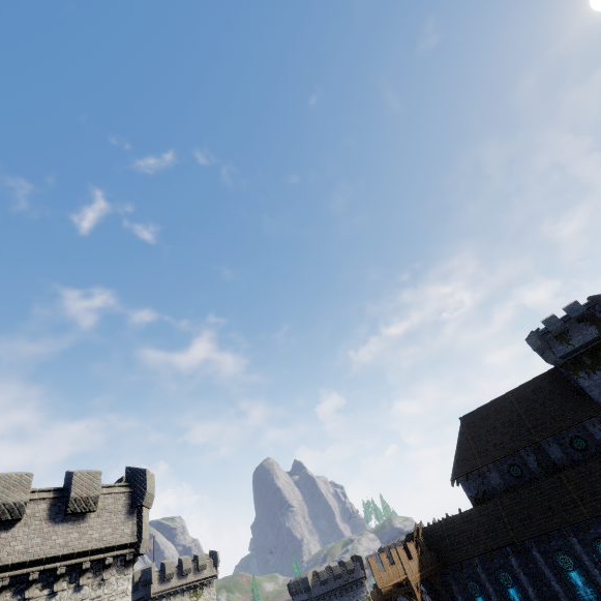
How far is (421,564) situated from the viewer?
29103mm

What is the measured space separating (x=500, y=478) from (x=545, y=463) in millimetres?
4263

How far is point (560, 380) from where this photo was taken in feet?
112

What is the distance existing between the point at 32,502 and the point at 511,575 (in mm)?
35672

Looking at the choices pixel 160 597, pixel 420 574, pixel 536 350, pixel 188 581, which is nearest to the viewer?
pixel 420 574

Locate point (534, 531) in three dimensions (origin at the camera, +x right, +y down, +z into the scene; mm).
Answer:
(19223, 19067, 28002)

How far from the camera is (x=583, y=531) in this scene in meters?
26.4

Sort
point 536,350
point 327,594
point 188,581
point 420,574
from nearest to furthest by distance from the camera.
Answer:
point 420,574
point 536,350
point 188,581
point 327,594

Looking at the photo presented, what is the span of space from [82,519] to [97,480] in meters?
1.70

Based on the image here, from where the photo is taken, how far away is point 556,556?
1062 inches

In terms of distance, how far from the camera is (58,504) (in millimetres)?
15549

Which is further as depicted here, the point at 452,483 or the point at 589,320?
the point at 452,483

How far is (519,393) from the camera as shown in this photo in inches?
1435

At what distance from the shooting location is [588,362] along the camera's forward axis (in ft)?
103

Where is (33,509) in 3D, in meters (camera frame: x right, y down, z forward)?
(-12.24, 9.56, 14.82)

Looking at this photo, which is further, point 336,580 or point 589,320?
point 336,580

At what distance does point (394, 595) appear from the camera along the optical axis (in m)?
27.4

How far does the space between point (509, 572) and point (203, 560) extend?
39768mm

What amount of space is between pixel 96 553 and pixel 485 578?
31.3m

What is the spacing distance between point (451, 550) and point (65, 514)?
32.9m

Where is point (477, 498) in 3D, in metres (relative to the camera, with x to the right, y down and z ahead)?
(17.73, 19.94, 34.00)

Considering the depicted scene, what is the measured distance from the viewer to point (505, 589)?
93.2ft
